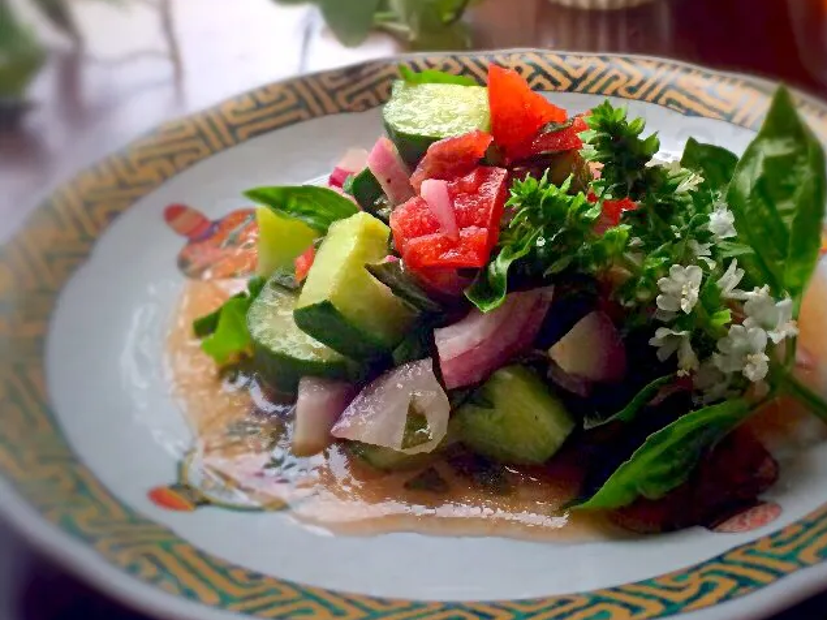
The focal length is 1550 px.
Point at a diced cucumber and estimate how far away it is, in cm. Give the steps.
Location: (353, 293)
Edge pixels: (345, 219), (360, 362)
Size in the image = √((360 − 345)² + (362 − 219)²) = 144 px
Physical size ≈ 3.5 cm
Distance from the camera = focal length × physical size ÷ size in the image = 1550 × 3.5 ÷ 144 = 37.7 cm
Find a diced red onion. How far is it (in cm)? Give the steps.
Location: (490, 338)
Edge pixels: (440, 371), (551, 295)
Size in the image = √((551 − 440)² + (371 − 295)²) = 135 px
Physical size ≈ 3.2 cm
Distance from the camera = focal length × physical size ÷ size in the image = 1550 × 3.2 ÷ 135 = 36.7 cm
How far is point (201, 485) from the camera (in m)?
0.360
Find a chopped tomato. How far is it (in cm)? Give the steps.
Location: (469, 219)
Edge pixels: (401, 258), (505, 188)
Size in the image = √((505 − 401)² + (258 − 188)²) = 125 px
Physical size ≈ 3.0 cm
Distance from the camera = focal length × physical size ÷ size in the image = 1550 × 3.0 ÷ 125 = 37.2 cm
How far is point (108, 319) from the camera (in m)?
0.405
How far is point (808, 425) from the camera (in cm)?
36.5
